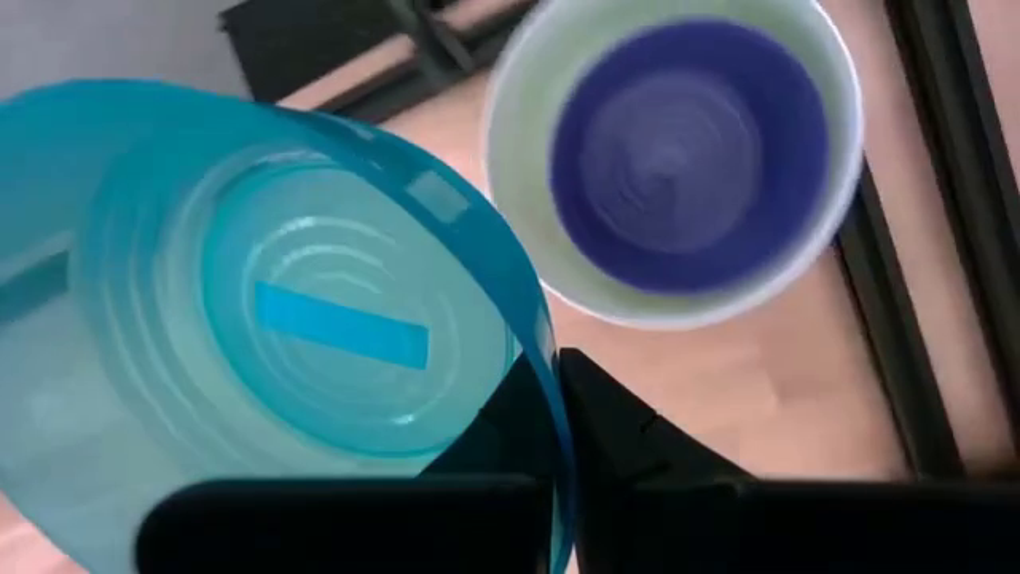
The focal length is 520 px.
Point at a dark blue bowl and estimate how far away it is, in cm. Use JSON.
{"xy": [692, 142], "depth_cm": 25.9}
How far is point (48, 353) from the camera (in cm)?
13.5
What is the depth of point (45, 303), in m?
0.13
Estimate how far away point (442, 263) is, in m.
0.12
